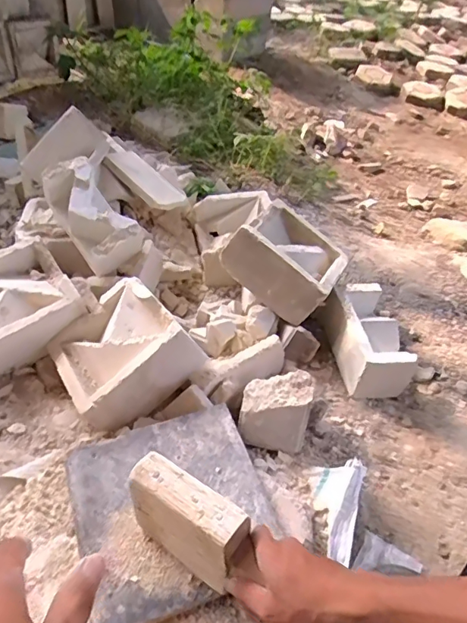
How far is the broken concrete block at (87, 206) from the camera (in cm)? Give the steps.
Opposite edges: (59, 162), (119, 267)
Real size ~ 23.5 cm
Apparent size = sqrt((119 - 59)**2 + (267 - 162)**2) = 121 px
Focal length ~ 490 px
Depth = focal length * real size / apparent size = 490 * 23.5 / 121 = 95.2 cm
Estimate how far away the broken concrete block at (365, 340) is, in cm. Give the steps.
Opposite edges: (342, 285), (391, 398)
Real size ~ 23.6 cm
Apparent size = sqrt((391 - 342)**2 + (398 - 285)**2) = 123 px
Depth = focal length * real size / apparent size = 490 * 23.6 / 123 = 94.0 cm
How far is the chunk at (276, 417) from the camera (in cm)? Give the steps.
Opposite edges: (290, 372), (291, 455)
Real size ~ 13.5 cm
Apparent size = sqrt((291 - 290)**2 + (455 - 372)**2) = 83 px
Depth = focal length * real size / apparent size = 490 * 13.5 / 83 = 79.7 cm
